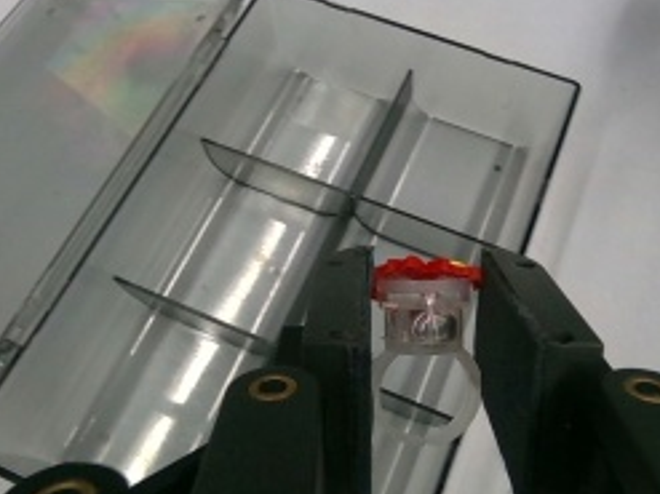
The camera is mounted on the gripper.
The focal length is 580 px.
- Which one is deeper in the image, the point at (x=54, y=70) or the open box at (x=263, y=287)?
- the point at (x=54, y=70)
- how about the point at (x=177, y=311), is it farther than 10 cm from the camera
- yes
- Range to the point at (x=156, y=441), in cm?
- 19.8 cm
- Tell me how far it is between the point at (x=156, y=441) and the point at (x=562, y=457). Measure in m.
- 0.157 m
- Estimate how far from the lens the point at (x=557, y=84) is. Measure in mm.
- 197 mm
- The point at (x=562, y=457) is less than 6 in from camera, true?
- yes
